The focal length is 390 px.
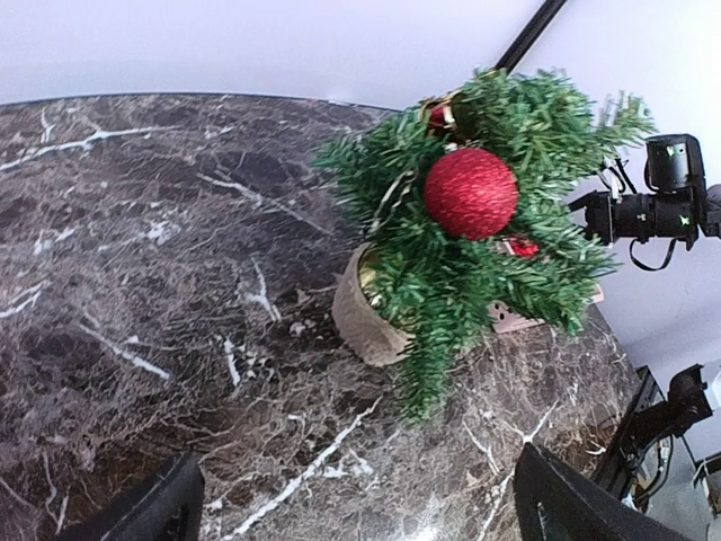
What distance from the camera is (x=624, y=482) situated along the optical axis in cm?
41.2

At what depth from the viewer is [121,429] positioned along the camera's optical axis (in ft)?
0.74

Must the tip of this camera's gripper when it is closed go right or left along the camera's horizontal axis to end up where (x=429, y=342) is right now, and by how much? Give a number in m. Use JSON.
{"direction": "right", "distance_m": 0.043}

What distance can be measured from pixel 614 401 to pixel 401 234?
0.56 m

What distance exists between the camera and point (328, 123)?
1.888 feet

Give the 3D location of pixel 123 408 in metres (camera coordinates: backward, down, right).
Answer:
(-0.234, 0.098, -0.164)

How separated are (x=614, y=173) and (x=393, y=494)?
17.87 inches

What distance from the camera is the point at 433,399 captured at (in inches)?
8.48

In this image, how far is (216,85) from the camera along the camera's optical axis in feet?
1.70

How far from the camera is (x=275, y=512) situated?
24.0 centimetres

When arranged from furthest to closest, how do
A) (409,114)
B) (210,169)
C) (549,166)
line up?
(210,169), (409,114), (549,166)

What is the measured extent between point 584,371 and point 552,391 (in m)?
0.11

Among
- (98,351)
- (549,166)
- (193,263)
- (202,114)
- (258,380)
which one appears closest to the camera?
(549,166)

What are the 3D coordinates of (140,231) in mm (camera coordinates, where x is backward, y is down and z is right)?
(-322, -37, -196)

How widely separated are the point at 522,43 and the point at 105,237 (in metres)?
0.89

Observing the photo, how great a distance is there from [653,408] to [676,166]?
0.39 metres

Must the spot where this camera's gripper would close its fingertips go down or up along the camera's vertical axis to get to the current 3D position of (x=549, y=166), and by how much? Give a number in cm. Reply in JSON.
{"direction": "up", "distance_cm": 10.9}

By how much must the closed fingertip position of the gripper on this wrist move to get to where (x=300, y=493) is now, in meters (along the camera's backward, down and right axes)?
(-0.165, 0.112, -0.041)

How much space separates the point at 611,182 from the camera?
1.357 feet

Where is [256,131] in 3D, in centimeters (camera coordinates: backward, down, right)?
(-48.5, -18.8, -12.7)

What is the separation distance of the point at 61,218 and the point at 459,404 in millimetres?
433

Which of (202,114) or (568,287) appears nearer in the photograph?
(568,287)

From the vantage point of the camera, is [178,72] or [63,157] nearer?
[63,157]

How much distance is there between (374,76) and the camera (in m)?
0.66

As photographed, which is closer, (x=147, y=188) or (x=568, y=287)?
(x=568, y=287)

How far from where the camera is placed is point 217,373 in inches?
11.22

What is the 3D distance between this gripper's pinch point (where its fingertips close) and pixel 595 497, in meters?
0.06
